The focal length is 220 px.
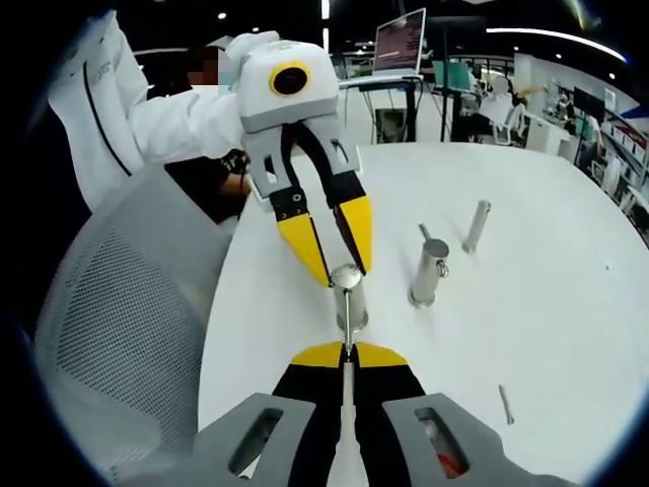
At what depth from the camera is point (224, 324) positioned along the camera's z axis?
0.613ft

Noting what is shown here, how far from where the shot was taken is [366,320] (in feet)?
0.578

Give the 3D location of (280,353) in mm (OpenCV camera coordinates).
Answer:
(-48, 88, 163)

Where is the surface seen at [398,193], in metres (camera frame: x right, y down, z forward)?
(0.091, -0.085, 0.312)

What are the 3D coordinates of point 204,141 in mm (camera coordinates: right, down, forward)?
(-167, -135, 208)

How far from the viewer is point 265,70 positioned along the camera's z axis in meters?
0.095

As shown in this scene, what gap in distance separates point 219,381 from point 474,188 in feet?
1.428

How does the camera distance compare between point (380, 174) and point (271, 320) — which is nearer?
point (271, 320)

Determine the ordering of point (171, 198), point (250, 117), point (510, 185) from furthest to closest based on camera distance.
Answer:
point (510, 185), point (171, 198), point (250, 117)

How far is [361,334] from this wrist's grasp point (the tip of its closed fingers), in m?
0.046

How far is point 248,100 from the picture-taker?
0.111 meters

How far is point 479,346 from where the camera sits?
0.459ft

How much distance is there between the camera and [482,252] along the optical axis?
21.1cm

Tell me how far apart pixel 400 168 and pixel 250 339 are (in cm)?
36.3

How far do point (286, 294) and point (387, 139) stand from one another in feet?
7.967

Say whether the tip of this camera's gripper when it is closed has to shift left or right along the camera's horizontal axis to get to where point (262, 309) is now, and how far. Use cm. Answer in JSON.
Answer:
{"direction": "left", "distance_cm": 7.8}

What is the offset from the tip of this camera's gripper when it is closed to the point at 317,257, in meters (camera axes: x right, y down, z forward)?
(-0.016, -0.057, 0.003)

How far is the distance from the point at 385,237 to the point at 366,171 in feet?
0.597

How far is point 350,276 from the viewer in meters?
0.132

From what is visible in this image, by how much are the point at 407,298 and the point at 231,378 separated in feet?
0.570

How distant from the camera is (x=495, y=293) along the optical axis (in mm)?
171

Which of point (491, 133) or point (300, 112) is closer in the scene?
point (300, 112)

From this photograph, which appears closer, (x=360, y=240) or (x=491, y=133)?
(x=360, y=240)

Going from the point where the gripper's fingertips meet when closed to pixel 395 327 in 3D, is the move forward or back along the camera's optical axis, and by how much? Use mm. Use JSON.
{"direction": "forward", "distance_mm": 43}

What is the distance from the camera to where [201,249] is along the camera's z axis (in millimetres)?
237

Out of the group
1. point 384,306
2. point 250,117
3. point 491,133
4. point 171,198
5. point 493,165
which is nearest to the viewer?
point 250,117

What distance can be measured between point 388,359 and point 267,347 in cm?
12.2
